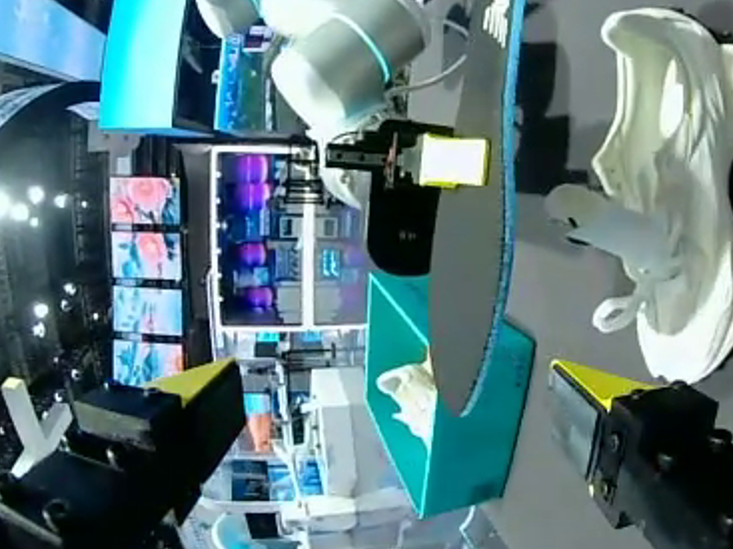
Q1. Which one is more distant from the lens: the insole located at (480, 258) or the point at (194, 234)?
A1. The point at (194, 234) is the farther one.

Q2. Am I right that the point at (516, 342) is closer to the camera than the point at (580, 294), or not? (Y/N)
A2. N.

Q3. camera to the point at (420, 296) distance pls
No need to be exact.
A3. 0.7 metres.

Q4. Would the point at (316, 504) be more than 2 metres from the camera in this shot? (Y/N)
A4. Y.

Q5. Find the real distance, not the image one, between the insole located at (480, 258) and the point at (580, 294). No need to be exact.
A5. approx 0.3 metres

